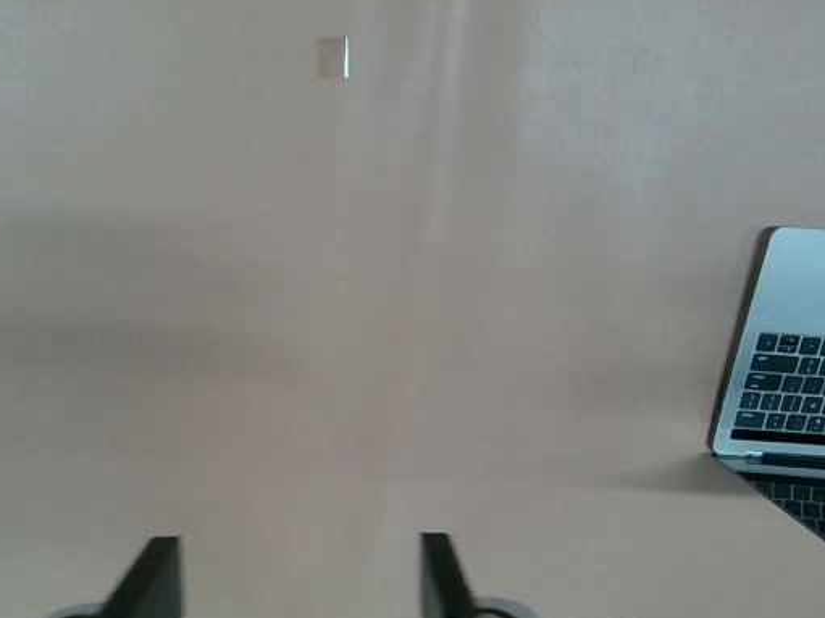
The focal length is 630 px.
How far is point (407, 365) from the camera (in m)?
0.554
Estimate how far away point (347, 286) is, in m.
0.534
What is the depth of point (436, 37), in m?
0.477
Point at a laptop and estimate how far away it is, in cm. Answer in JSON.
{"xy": [782, 425], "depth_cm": 56.5}
